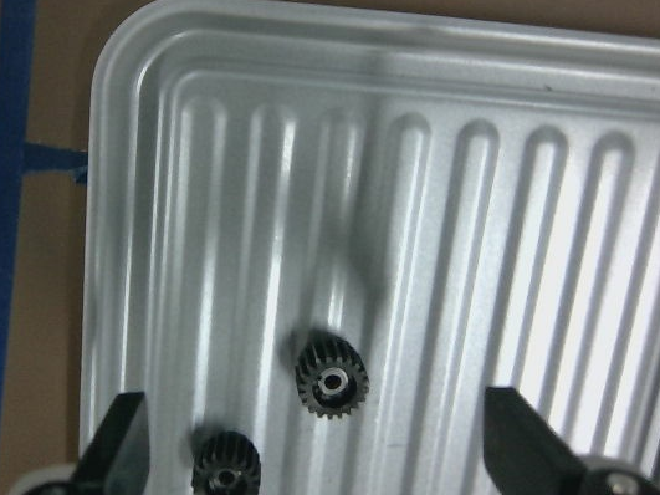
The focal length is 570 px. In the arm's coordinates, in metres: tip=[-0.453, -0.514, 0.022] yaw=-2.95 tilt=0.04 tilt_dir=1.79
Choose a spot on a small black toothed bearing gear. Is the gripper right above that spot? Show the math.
Small black toothed bearing gear: pixel (332, 379)
Spot straight below the gripper: (311, 390)
Gap right in the picture ≈ 0.007 m
Gap up in the picture ≈ 0.001 m
Picture right, in the arm's axes = (cos(yaw), sin(yaw)) = (cos(-2.95), sin(-2.95)) = (-0.982, -0.190)
Picture up, in the arm's axes = (-sin(yaw), cos(yaw)) = (0.190, -0.982)
Move = gap right × picture right + gap up × picture up = 0.007 × (-0.982, -0.190) + 0.001 × (0.190, -0.982) = (-0.007, -0.002) m
Target = tip + move = (-0.453, -0.514) + (-0.007, -0.002) = (-0.460, -0.516) m
Distance to move = √((-0.007)² + (-0.002)²) = 0.007 m
Lined up (within 0.02 m)? 0.007 < 0.02, so yes
